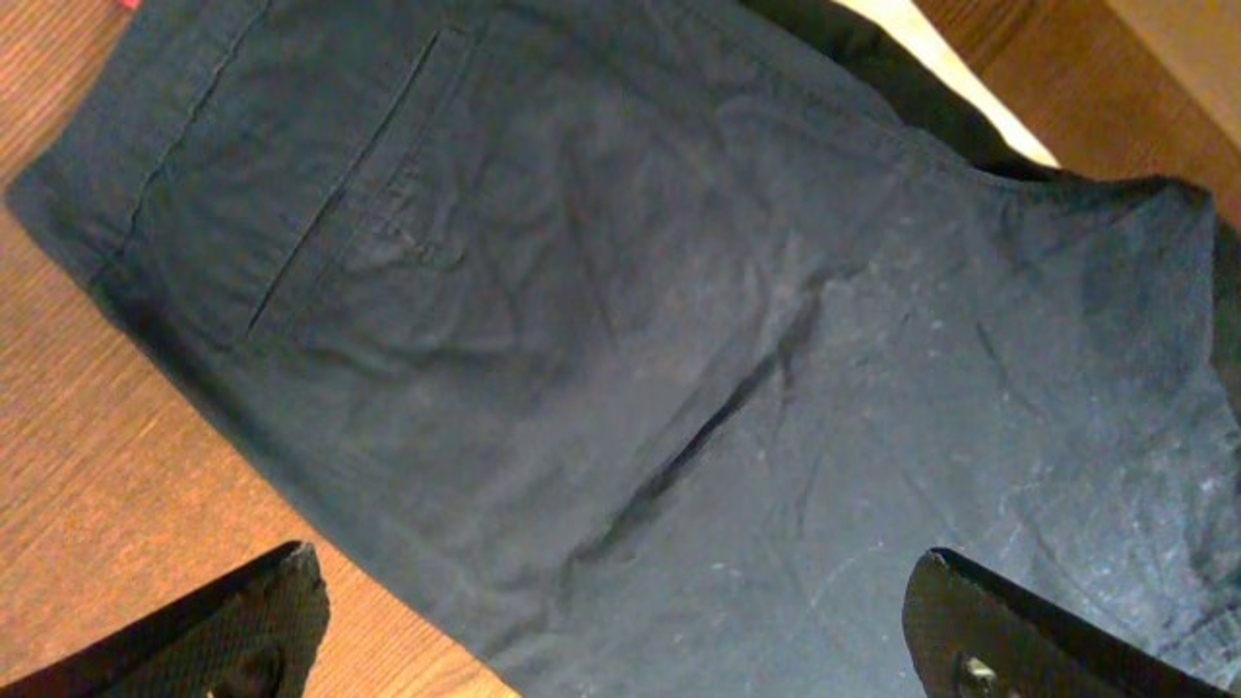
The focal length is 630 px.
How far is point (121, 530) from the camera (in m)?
0.255
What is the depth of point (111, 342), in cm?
25.3
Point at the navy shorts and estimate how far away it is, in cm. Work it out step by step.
Location: (640, 330)
Endpoints: (148, 349), (1212, 349)
Size in pixels = 1212 - 148 = 1064 px
Physical size ~ 46.1 cm
Depth = focal length * physical size / size in pixels = 630 * 46.1 / 1064 = 27.3 cm
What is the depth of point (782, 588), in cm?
28.0
